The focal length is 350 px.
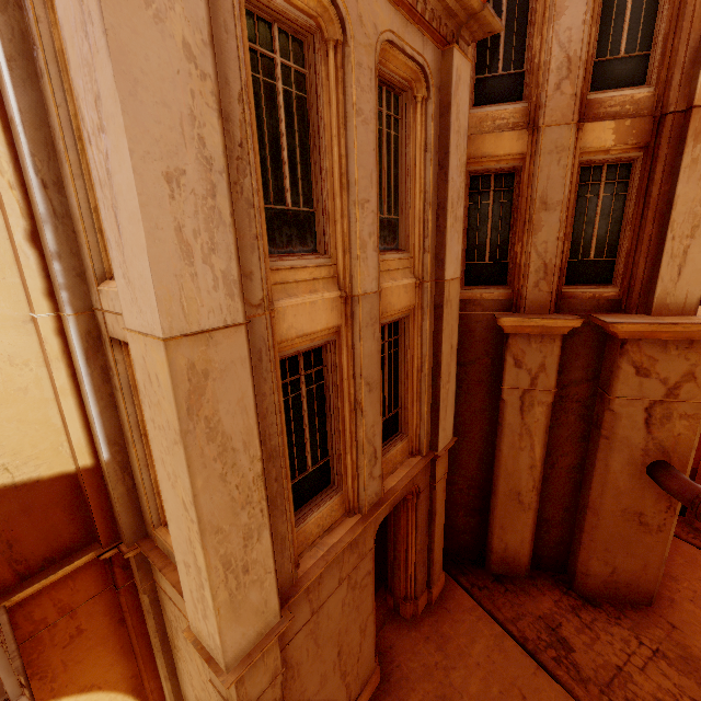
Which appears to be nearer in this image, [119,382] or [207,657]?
[207,657]

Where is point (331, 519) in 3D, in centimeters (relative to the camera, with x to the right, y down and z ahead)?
(-32, 284, 589)

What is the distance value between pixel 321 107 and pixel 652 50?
23.3ft

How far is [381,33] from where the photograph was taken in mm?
4711

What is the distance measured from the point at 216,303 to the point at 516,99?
319 inches

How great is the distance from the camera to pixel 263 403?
13.3 ft

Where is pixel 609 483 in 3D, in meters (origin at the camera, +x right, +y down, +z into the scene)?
(6.21, 3.19, 8.40)

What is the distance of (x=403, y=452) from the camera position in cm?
764

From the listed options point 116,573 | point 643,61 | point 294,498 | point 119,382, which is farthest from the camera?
point 643,61

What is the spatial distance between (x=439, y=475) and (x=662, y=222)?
23.4ft

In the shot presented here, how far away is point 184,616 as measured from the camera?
5.50m

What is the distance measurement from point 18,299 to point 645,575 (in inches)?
556

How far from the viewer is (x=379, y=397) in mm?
6039

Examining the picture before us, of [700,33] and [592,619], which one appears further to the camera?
[592,619]

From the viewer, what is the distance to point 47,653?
18.1 ft

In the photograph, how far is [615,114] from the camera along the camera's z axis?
23.0 feet

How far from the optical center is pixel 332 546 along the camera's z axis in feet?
18.2

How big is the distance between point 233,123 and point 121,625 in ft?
27.4

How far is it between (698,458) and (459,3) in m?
14.3

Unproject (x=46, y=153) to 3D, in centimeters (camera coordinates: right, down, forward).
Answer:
(-370, -239, 427)

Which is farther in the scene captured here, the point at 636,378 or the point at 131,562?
the point at 636,378

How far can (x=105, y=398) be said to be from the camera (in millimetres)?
5141

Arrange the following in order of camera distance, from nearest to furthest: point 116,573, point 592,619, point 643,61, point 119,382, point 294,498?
point 119,382
point 294,498
point 116,573
point 643,61
point 592,619
